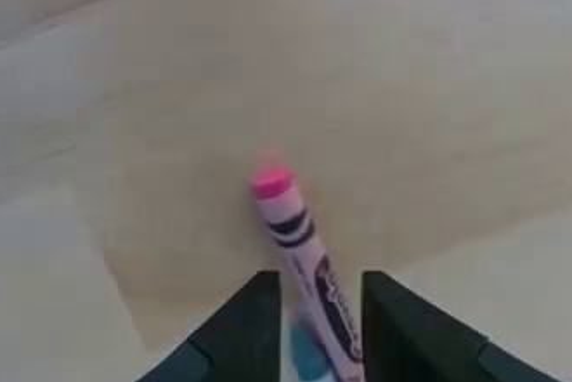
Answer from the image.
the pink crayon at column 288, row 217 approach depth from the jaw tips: 1.3 cm
